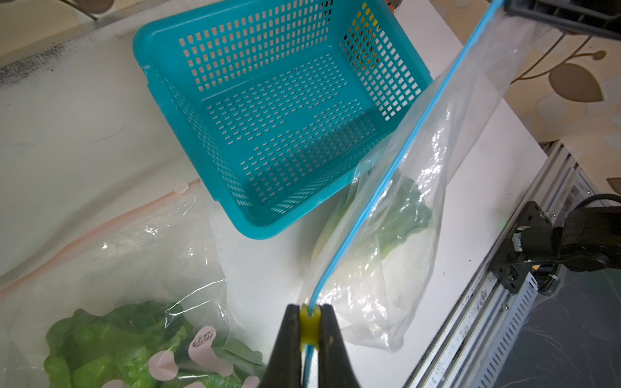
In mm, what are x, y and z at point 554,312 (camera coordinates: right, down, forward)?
(504, 229, 443)

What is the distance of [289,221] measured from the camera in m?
0.241

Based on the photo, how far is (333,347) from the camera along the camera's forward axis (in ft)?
0.228

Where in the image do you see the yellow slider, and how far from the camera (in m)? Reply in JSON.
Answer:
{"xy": [309, 325], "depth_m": 0.084}

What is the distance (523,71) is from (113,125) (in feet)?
2.831

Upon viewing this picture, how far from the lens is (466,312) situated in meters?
0.394

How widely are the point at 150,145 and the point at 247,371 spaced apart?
12.10 inches

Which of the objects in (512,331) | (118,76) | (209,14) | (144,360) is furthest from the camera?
(512,331)

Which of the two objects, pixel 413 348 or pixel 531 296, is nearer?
pixel 413 348

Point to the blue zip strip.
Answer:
[388,176]

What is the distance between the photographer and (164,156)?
31.6 centimetres

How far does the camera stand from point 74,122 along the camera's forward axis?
0.296 m

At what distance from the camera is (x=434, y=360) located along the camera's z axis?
36.3cm

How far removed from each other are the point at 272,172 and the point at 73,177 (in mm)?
260

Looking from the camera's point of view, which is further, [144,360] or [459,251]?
[459,251]

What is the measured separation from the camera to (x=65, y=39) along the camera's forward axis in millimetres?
317

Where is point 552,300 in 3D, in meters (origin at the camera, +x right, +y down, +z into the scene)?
(0.506, 0.209, 0.448)

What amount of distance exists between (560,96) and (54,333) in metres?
0.953

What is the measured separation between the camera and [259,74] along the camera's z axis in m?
0.371
